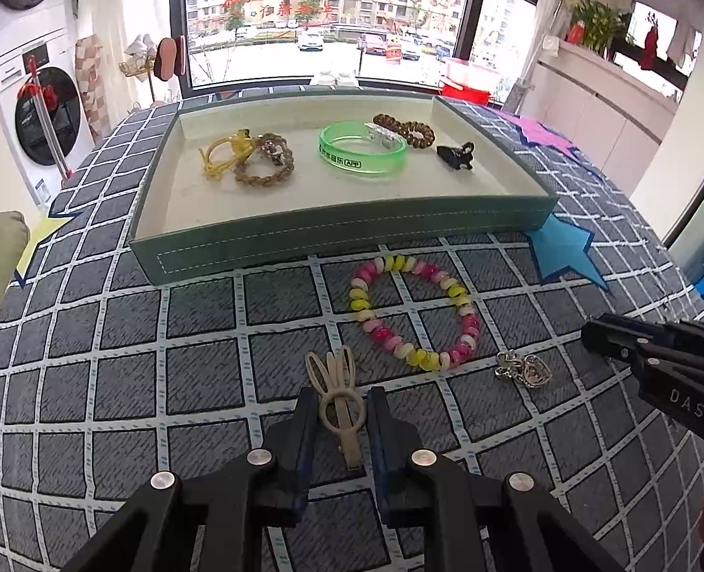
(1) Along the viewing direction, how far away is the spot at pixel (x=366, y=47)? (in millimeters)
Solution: approx. 1575 mm
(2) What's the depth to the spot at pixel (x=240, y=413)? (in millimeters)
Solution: approx. 119 mm
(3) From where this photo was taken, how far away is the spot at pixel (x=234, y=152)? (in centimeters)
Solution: approx. 23.5 cm
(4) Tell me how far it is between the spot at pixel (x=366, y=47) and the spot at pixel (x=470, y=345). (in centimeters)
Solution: approx. 208.8 cm
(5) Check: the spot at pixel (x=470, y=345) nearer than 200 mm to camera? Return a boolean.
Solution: true
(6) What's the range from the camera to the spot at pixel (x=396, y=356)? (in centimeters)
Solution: approx. 14.4 cm
